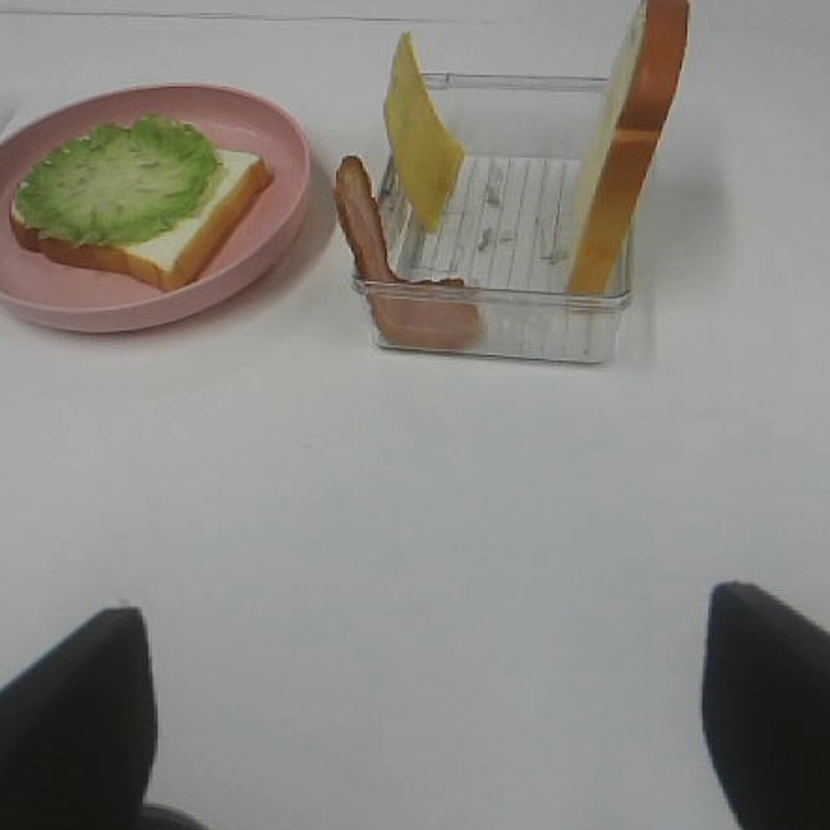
(1) For the slice @ (648, 61), what's the left/right correction for the gripper? Use a full sentence.
Solution: Seen from the wrist camera, the slice @ (648, 61) is offset from the fingertips by 108 millimetres right.
(2) Along the approach vector, what's the offset from the TCP to the slice @ (648, 61)? Use a full sentence.
Solution: The approach depth from the fingertips to the slice @ (648, 61) is about 331 millimetres.
(3) What's the image-vertical offset of the slice @ (648, 61) from the gripper's line in the wrist camera? Use a full sentence.
Solution: In tool coordinates, the vertical delta from the gripper's pointing axis to the slice @ (648, 61) is 70 millimetres up.
